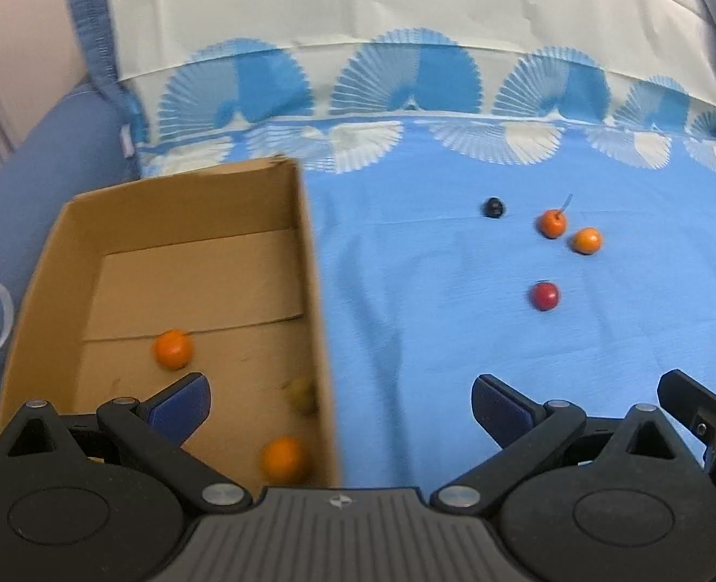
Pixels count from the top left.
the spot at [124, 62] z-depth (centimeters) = 50
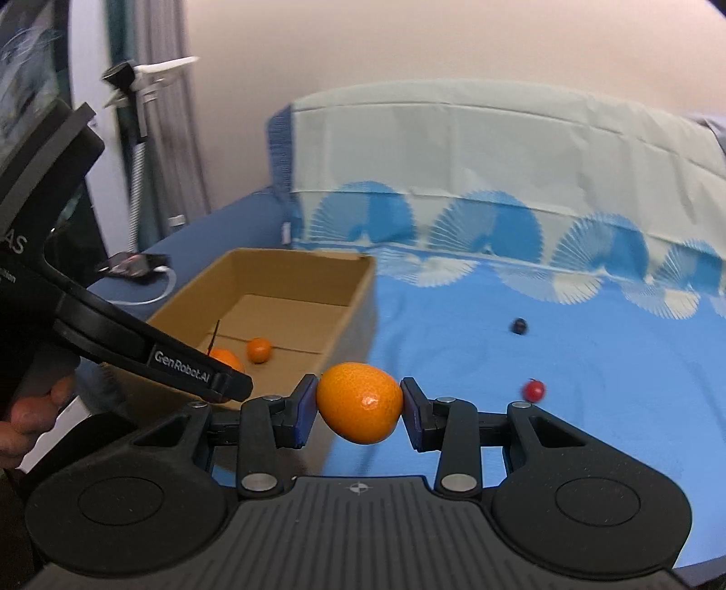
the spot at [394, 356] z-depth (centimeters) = 52
